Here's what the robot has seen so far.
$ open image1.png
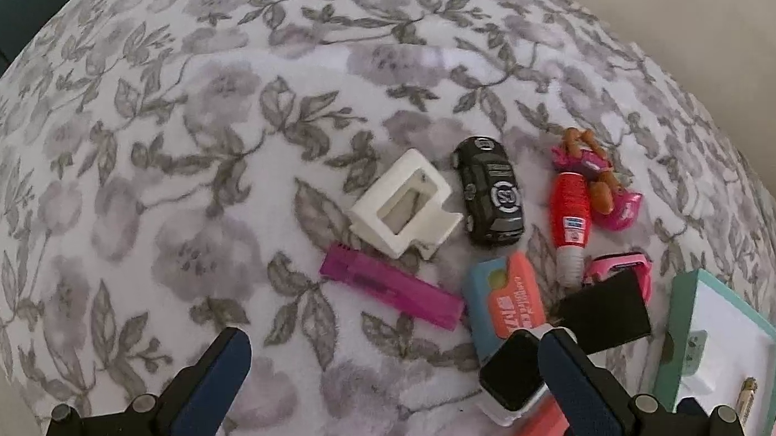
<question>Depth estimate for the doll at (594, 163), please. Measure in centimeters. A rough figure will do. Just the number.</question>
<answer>20</answer>
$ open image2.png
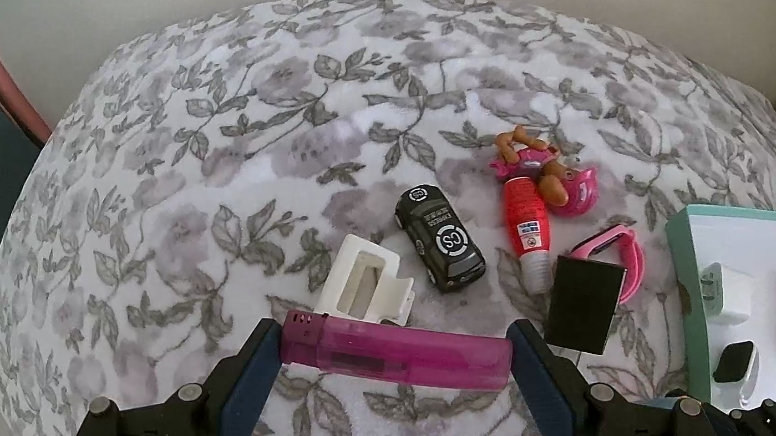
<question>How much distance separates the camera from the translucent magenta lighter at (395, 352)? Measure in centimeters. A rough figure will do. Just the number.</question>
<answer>10</answer>
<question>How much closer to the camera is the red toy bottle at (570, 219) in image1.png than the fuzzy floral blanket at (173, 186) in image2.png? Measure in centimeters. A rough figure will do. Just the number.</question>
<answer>7</answer>
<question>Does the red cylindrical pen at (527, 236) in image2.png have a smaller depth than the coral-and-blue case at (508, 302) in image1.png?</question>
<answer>no</answer>
